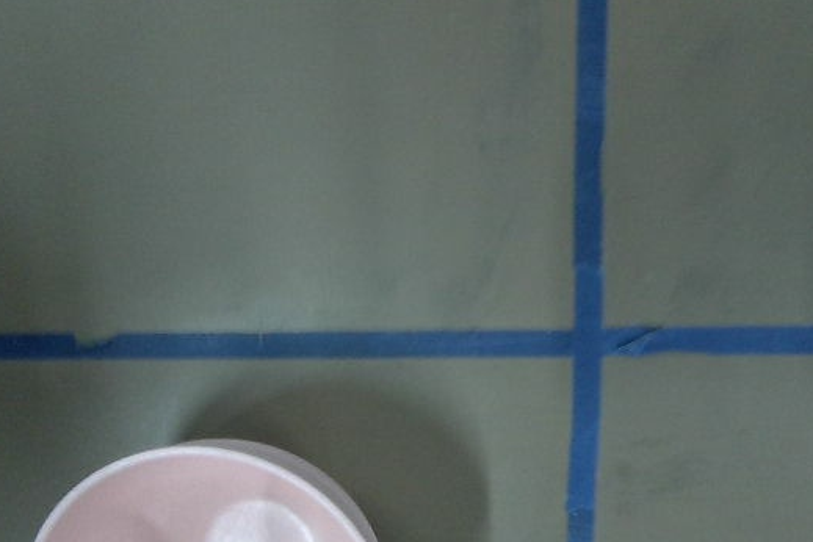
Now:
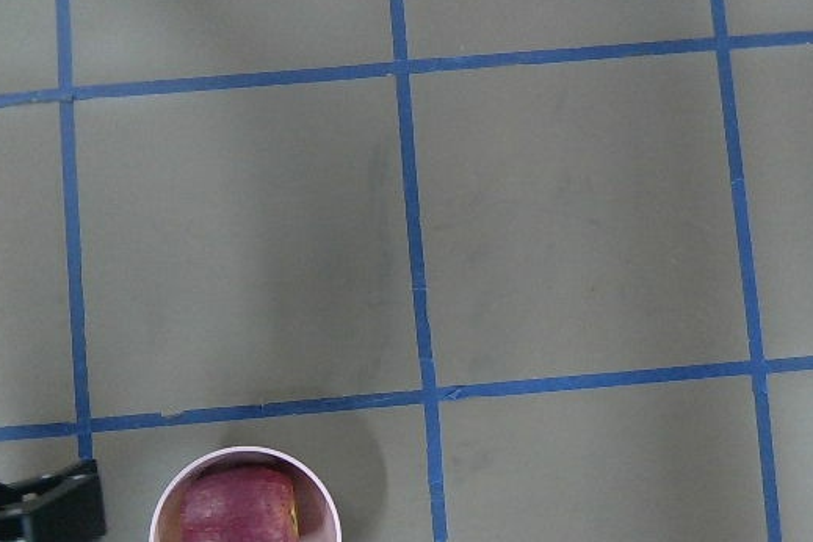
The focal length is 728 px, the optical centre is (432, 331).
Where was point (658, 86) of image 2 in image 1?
out of view
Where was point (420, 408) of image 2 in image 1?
[566, 365]
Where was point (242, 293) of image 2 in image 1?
[225, 111]
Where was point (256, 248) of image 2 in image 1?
[254, 16]
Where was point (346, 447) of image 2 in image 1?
[416, 427]
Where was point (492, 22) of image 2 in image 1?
out of view
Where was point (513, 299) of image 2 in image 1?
[784, 157]
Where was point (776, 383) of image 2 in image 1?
out of view
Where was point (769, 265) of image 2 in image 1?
out of view
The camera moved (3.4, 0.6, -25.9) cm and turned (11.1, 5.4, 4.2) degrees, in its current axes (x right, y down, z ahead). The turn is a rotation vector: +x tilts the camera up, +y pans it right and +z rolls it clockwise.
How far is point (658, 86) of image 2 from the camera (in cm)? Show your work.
Same point in image 1: out of view, so can't triangulate
Depth: about 53.0 cm
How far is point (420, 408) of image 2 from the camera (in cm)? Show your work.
Same point in image 1: (566, 365)
Lens distortion: small
Corrected for the turn = (566, 365) rotated by (-11.1, -5.4, -4.2) degrees = (506, 500)
Parallax in y = 500 - 408 = 92 px
Pixels from centre = 500 - 331 = 169 px
Depth = (focal length * move down - pixels from centre * move ahead) / parallax = (728 * 0.6 - 169 * (-25.9)) / 92 = (436.8 - (-4377.1)) / 92 = 4813.9 / 92 = 52.3 cm
